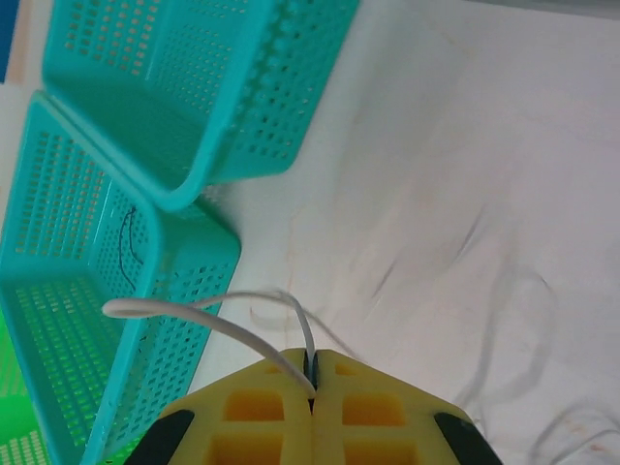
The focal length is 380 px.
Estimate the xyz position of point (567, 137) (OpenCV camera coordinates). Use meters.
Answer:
(0.129, -0.048, 0.188)

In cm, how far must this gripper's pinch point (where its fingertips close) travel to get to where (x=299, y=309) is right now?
19.3

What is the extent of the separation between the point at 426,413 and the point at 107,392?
0.891ft

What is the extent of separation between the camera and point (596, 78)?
18.1cm

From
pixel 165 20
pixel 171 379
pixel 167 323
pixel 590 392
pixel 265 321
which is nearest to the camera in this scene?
pixel 590 392

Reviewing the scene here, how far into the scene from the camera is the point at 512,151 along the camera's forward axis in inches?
7.99

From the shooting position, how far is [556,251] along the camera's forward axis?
0.188 m

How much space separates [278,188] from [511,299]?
0.620 feet

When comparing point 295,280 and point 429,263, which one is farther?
point 295,280

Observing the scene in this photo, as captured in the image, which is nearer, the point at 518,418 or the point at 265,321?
the point at 518,418

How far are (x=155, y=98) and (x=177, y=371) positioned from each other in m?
0.307

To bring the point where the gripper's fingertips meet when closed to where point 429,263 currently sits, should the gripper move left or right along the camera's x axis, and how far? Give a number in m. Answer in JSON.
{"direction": "right", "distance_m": 0.072}

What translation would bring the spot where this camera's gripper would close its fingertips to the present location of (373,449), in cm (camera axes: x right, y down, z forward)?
(0.9, 0.0, -3.5)

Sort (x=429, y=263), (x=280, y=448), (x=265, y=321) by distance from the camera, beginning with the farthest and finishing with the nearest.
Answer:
1. (x=265, y=321)
2. (x=429, y=263)
3. (x=280, y=448)

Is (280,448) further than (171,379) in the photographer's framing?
No

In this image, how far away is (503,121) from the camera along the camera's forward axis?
207mm

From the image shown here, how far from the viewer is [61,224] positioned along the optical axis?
0.505 m

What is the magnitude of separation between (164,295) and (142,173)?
3.33 inches

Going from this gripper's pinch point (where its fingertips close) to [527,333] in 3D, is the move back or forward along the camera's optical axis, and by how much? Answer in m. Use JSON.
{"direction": "forward", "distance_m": 0.100}

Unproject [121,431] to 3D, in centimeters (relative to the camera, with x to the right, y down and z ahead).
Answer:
(-14.9, 15.9, 30.1)

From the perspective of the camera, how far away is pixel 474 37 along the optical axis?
21.9cm

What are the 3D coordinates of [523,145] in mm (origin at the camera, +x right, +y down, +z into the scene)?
(114, -46, 200)

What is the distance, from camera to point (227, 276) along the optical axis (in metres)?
0.335

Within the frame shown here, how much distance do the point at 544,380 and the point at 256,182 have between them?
0.810ft

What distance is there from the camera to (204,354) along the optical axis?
0.365m

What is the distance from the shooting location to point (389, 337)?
0.243 meters

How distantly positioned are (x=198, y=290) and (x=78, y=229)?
1.036ft
